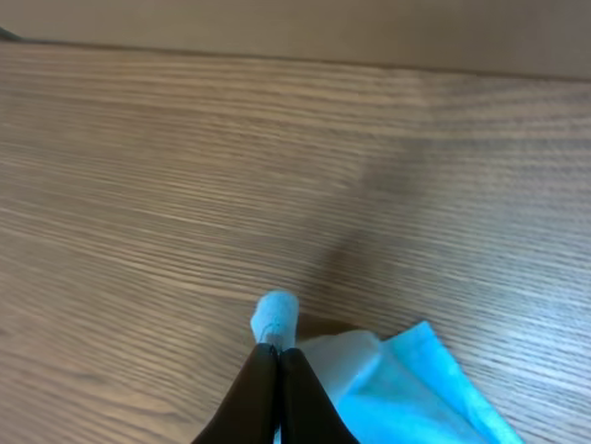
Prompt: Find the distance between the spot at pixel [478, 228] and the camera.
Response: Approx. 23.0 cm

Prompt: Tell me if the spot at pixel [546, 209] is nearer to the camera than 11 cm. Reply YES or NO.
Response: NO

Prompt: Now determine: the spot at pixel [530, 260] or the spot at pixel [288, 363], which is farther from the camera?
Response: The spot at pixel [530, 260]

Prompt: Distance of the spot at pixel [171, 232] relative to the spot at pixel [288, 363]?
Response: Approx. 22.7 cm

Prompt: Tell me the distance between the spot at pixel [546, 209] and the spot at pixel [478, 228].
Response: Approx. 3.6 cm

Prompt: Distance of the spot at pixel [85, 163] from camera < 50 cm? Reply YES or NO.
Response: YES

